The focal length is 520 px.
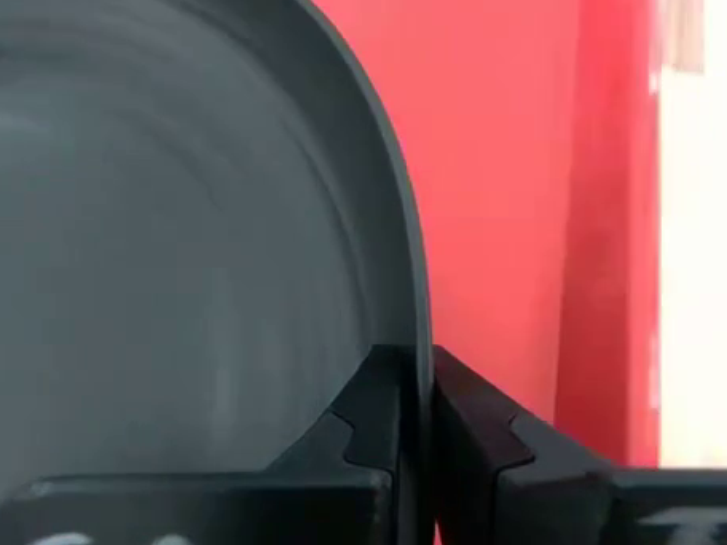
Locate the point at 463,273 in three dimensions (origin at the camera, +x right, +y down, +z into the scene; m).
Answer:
(0.030, 0.000, 0.159)

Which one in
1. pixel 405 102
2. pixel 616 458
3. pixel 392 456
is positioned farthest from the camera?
pixel 405 102

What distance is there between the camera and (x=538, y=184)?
17.1 cm

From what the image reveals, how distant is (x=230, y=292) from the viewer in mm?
128

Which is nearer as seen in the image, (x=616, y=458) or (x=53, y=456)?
(x=53, y=456)

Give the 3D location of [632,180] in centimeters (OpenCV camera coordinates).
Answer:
(8.8, -3.0, 17.0)

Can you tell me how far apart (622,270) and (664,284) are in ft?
0.057

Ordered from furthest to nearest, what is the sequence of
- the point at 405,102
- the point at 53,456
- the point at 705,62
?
1. the point at 705,62
2. the point at 405,102
3. the point at 53,456

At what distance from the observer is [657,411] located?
0.158 metres

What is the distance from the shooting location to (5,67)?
0.138 metres

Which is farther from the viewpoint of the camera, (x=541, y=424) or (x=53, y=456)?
(x=53, y=456)

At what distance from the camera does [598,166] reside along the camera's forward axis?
0.176 m

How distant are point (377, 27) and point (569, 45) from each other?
0.234 feet

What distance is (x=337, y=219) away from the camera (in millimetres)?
121

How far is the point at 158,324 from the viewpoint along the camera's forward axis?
0.128 metres

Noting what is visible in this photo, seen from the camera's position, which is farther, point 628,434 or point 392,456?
point 628,434

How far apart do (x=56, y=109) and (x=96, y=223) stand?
0.113 ft

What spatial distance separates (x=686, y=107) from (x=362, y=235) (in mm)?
153

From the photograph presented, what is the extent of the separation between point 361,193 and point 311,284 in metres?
0.025

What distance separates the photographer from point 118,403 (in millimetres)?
125

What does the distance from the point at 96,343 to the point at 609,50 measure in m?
0.191

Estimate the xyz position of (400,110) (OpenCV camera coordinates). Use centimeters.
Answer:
(1.2, -5.3, 16.9)

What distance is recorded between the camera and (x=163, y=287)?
13.0 centimetres
